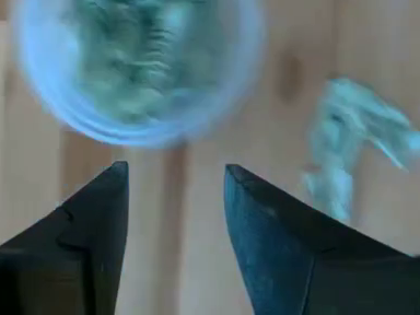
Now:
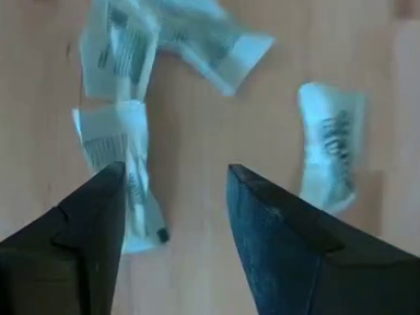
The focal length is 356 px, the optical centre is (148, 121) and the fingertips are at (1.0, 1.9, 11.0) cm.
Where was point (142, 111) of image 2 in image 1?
[350, 179]
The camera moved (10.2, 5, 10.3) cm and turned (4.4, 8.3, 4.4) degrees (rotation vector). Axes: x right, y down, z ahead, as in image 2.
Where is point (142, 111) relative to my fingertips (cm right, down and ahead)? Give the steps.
Same point in image 1: (350, 179)
Lens distortion: small
Corrected for the turn = (350, 179) rotated by (-4.4, -8.3, -4.4) degrees = (293, 190)
Disparity in x = 293 - 142 = 151 px
Pixels from centre = 293 - 148 = 145 px
Depth = (focal length * move right - pixels from centre * move ahead) / disparity = (356 * 10.2 - 145 * 10.3) / 151 = (3631.2 - 1493.5) / 151 = 2137.7 / 151 = 14.2 cm
Right of the camera = (x - centre x) * depth / focal length = (142 - 148) * 14.2 / 356 = -0.2 cm
Down from the camera = (y - centre y) * depth / focal length = (111 - 121) * 14.2 / 356 = -0.4 cm
Offset = (right, down, depth) - fingertips = (-0.2, -0.4, 14.2) - (1.0, 1.9, 11.0) = (-1.2, -2.3, 3.2) cm
Between the fingers? no
